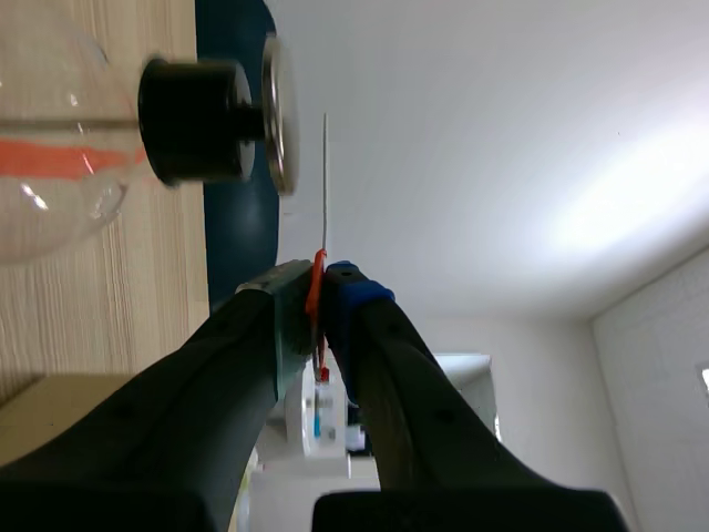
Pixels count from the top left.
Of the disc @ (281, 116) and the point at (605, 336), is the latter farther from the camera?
yes
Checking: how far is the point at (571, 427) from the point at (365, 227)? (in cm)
roughly 173.8 centimetres
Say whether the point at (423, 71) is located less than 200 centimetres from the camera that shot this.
yes
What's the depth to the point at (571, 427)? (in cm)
roughly 244.7 centimetres
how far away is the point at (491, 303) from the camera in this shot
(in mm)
roughly 2446 millimetres
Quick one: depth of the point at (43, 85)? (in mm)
roughly 129 millimetres
